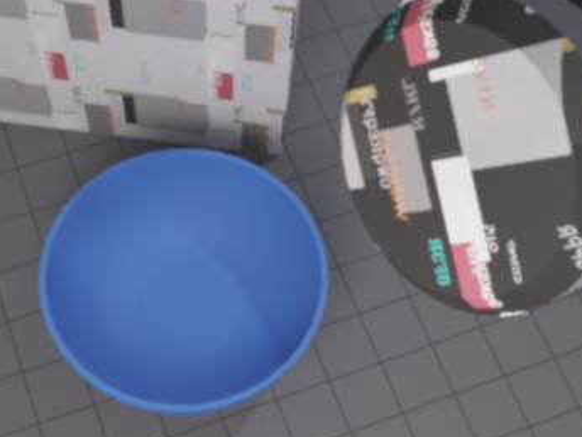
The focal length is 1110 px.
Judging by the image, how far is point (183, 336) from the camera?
573 mm

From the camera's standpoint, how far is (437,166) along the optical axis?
24.7 cm

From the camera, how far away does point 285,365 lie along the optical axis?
517mm

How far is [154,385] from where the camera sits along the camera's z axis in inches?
21.73

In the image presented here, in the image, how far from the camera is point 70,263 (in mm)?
559

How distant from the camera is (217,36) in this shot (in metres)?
0.538
